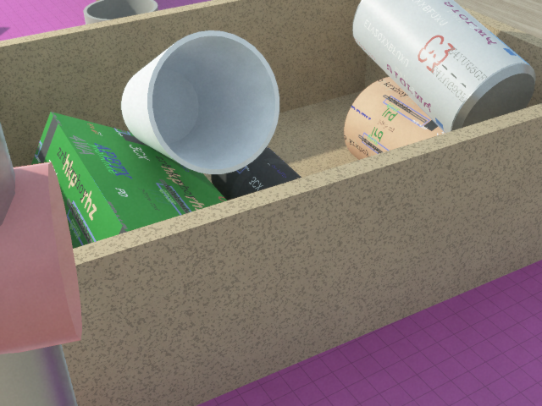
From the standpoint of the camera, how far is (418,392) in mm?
405

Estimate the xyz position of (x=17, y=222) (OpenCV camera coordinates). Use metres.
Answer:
(-0.071, 0.005, 0.200)

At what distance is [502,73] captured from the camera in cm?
43.1

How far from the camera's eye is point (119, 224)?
1.209 ft

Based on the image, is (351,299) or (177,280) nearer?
(177,280)

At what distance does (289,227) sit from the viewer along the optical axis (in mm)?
367

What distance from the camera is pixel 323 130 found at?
659 mm

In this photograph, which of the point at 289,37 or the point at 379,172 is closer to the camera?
the point at 379,172

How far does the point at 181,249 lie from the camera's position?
340 millimetres

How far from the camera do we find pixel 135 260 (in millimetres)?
330

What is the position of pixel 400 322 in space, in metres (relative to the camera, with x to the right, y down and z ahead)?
(0.082, 0.076, 0.452)

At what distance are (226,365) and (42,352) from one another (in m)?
0.177

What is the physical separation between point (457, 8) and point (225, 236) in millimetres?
238

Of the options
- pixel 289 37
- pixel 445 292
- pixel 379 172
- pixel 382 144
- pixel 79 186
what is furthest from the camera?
pixel 289 37

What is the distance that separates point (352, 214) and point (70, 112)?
11.91 inches

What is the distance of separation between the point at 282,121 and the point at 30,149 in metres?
0.229

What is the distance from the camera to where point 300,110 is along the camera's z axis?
0.695 meters
